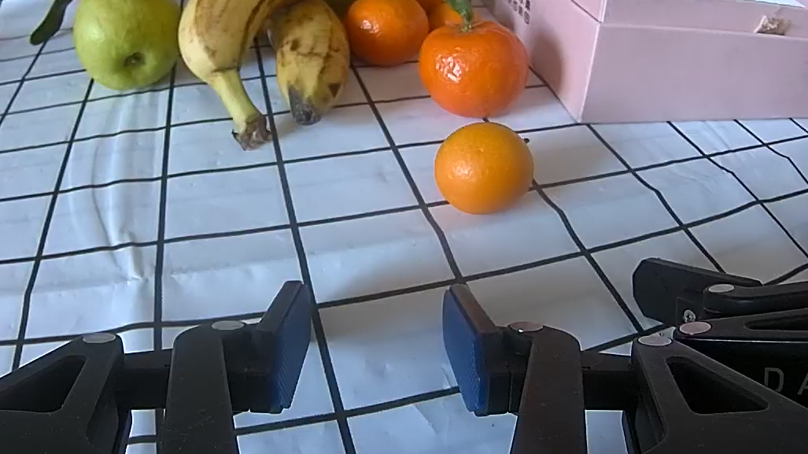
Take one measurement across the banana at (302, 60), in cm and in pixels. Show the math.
Real span ≈ 3.3 cm
Edges: (276, 65), (349, 54)
Span in the image = √((349 − 276)² + (65 − 54)²) = 74 px
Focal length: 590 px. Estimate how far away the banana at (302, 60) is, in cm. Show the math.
Distance from the camera = focal length × real span ÷ span in the image = 590 × 3.3 ÷ 74 = 26.3 cm
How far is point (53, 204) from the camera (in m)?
0.210
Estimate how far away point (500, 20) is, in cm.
36.2
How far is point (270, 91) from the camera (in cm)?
28.5
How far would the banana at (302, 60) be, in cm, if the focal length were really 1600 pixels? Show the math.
Distance from the camera = focal length × real span ÷ span in the image = 1600 × 3.3 ÷ 74 = 71.4 cm
